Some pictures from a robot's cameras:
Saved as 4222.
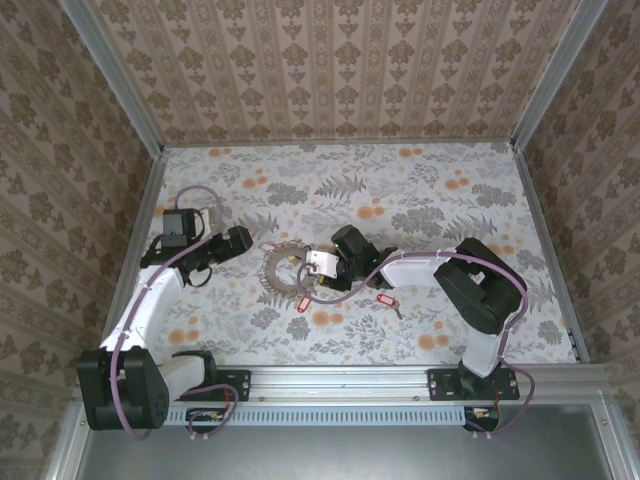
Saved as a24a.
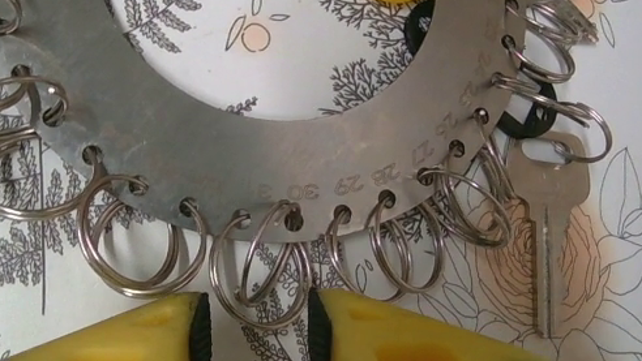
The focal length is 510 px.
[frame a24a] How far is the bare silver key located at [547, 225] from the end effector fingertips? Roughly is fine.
8 cm
